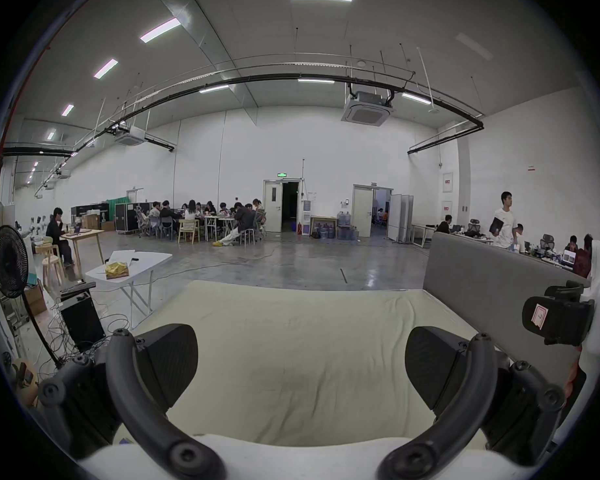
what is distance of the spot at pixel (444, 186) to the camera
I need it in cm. The depth is 658.4 centimetres.
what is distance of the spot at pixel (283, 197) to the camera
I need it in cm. The depth is 785.4 centimetres.
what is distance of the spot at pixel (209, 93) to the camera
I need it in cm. The depth is 496.9 centimetres.
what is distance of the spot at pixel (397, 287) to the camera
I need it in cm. The depth is 268.4 centimetres.
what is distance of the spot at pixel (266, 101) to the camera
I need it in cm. The depth is 613.3 centimetres.
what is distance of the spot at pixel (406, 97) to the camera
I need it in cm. The depth is 455.3 centimetres.
